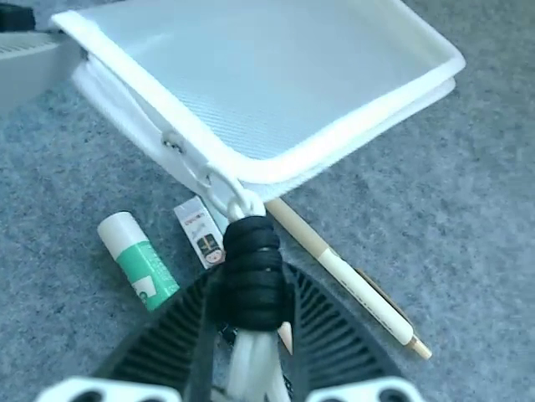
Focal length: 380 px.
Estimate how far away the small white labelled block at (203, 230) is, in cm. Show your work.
True size: about 1.6 cm
Edge pixels: (189, 239), (215, 224)
Apparent size = sqrt((215 - 189)^2 + (239 - 224)^2) = 30 px
Depth = focal length * true size / apparent size = 380 * 1.6 / 30 = 20.3 cm
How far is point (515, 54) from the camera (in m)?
0.27
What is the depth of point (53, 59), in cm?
14.0
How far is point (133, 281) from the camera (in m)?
0.19
